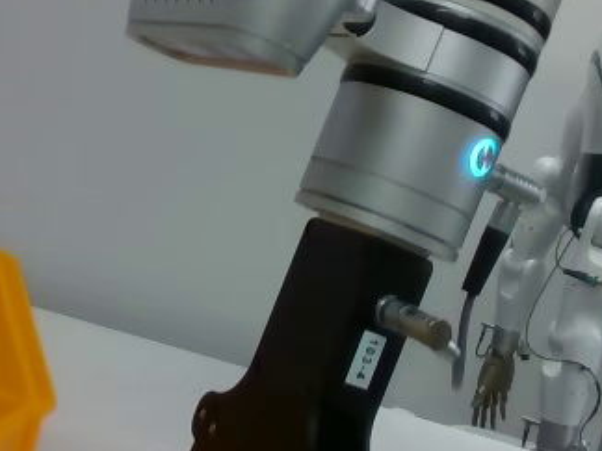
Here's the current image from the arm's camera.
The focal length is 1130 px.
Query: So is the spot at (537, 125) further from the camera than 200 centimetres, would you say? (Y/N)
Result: Y
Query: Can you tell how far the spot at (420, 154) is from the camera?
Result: approximately 36 centimetres
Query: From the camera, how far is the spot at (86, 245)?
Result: approximately 86 centimetres
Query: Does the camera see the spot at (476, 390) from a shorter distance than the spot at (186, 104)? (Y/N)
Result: N
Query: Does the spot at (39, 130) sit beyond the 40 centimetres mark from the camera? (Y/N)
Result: Y
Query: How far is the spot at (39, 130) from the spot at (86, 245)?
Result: approximately 10 centimetres
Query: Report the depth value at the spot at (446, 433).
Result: approximately 80 centimetres
